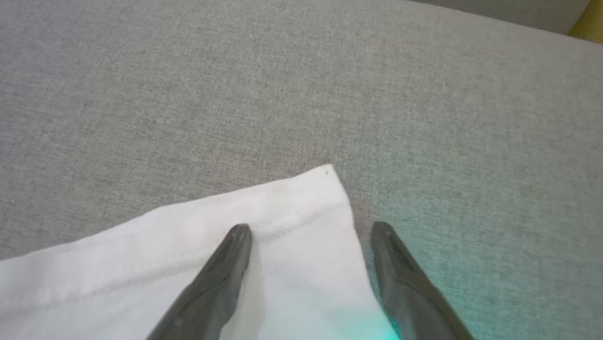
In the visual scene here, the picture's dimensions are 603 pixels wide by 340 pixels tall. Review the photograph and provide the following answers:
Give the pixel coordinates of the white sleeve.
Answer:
[99,294]

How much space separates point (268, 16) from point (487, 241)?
0.477 ft

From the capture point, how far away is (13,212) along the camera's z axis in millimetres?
109

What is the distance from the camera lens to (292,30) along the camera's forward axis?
0.16 metres

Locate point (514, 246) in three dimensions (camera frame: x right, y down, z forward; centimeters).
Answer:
(8.0, 2.8, 10.8)

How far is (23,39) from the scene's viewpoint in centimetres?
15.3

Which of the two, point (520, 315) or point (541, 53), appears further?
point (541, 53)

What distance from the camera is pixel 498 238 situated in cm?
10.9

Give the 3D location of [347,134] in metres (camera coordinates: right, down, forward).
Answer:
(0.020, -0.015, 0.130)

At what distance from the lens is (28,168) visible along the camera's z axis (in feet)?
0.39

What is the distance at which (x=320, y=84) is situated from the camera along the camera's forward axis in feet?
0.47

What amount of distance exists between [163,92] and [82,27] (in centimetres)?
6.4

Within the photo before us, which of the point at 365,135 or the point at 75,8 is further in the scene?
the point at 75,8

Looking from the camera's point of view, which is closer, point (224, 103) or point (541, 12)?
point (224, 103)

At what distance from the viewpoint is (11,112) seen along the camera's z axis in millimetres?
131

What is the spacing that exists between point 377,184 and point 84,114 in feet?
0.42

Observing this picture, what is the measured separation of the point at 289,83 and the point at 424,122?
0.205 ft

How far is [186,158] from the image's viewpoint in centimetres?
12.4
